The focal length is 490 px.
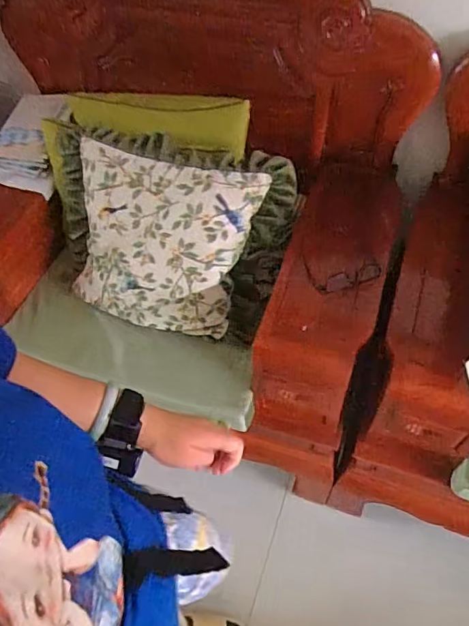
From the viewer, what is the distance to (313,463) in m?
1.156

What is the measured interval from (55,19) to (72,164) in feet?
1.192

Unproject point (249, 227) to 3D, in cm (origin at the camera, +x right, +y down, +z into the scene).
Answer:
(3.2, -18.6, 105.5)

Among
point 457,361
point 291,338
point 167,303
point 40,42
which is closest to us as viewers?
point 457,361

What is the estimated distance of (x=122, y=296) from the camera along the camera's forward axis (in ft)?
3.631

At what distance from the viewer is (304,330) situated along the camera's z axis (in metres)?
0.963

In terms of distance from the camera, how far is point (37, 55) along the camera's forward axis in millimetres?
1230

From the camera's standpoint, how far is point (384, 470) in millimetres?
1068

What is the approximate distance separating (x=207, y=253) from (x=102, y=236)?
0.257m

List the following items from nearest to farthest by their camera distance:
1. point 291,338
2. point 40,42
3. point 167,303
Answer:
point 291,338
point 167,303
point 40,42

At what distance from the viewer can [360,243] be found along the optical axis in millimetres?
1062

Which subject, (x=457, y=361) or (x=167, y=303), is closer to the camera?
(x=457, y=361)

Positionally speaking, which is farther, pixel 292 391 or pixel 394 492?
pixel 394 492

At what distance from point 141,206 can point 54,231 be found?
0.310m

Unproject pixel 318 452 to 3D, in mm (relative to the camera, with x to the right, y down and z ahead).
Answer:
(193, 322, 1121)

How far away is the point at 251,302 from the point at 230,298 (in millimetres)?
52

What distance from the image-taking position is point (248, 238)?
1069mm

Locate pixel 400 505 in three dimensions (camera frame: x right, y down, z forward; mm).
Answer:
(385, 447, 1128)

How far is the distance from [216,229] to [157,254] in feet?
0.451

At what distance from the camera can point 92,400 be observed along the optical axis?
1.728ft

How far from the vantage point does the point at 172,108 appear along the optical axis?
1158 millimetres

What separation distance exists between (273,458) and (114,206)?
71.1 cm
